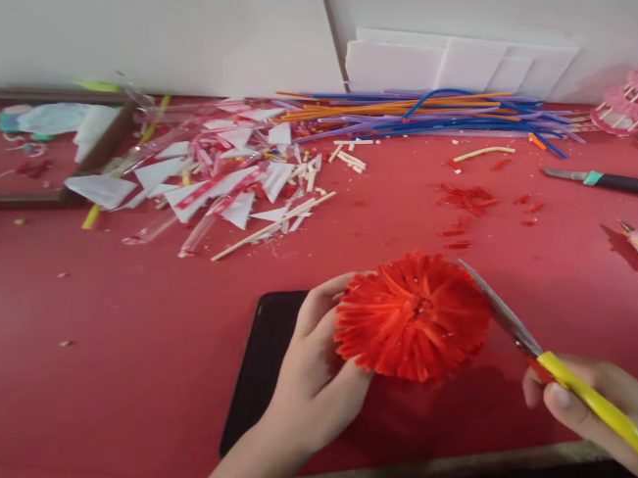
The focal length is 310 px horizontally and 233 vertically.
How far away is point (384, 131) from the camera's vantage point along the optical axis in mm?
423

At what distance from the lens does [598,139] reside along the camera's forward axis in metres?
0.343

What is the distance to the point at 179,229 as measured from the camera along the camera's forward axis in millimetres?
427

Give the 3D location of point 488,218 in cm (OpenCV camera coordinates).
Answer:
(19.9, -2.8, 34.2)

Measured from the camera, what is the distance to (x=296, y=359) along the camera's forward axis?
0.248 metres

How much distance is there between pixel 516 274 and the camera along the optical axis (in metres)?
0.307

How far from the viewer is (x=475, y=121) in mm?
389

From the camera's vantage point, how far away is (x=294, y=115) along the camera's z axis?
44.6 centimetres

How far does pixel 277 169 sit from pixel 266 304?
20.9 cm

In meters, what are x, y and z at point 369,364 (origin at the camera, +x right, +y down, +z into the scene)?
(0.034, 0.104, 0.216)

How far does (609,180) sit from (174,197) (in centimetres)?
54.9

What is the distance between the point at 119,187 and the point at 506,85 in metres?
0.528

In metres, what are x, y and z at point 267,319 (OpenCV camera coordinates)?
(-0.040, 0.099, 0.356)

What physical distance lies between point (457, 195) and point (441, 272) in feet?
0.625

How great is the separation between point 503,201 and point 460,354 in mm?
253

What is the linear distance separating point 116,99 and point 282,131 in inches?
8.15

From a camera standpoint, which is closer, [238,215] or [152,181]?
[238,215]

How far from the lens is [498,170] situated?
0.363 m

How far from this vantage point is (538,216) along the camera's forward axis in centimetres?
32.5
